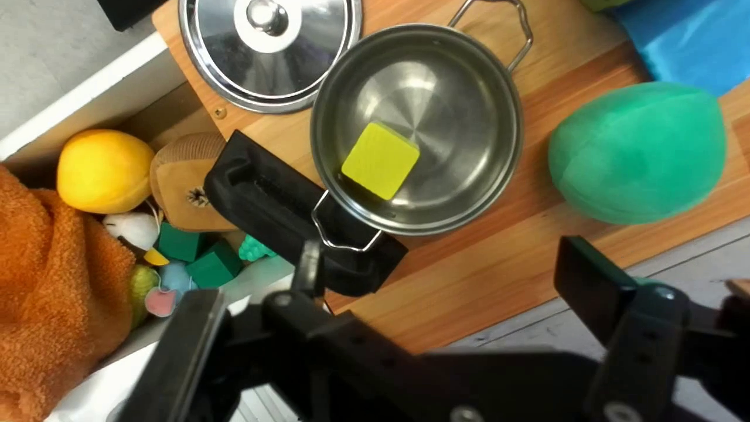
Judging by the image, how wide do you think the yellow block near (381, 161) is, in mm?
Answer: 32 millimeters
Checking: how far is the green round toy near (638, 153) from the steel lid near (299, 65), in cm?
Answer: 17.9 centimeters
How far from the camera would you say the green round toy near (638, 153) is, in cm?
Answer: 19.3 centimeters
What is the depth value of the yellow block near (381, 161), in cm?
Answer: 22.9 centimeters
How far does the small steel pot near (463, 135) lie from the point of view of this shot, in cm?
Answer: 24.5 centimeters
